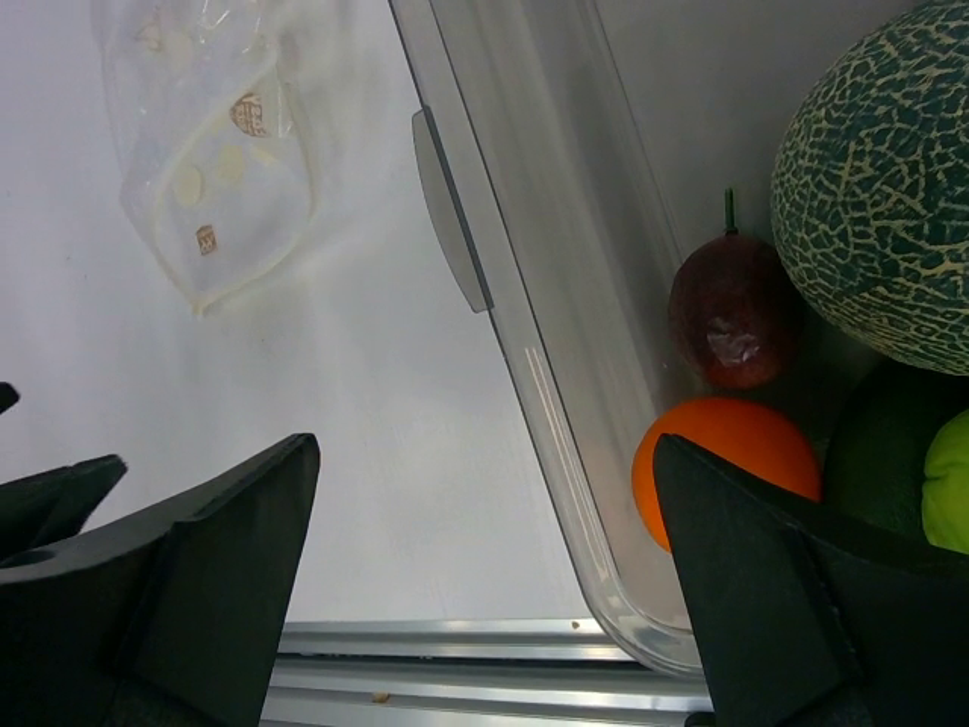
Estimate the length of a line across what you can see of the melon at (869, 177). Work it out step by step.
Actual size ≈ 9.4 cm
Endpoints: (869, 35), (869, 344)
Size in pixels = 344 - 35 = 309 px
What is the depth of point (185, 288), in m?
0.461
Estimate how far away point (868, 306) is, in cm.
17.5
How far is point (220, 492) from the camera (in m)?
0.103
